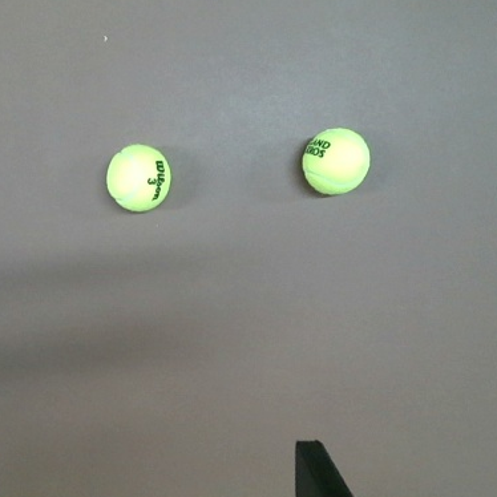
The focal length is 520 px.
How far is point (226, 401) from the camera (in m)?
0.61
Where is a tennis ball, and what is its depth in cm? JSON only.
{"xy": [336, 158], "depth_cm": 51.0}
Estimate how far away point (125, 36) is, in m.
0.55
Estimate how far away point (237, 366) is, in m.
0.61
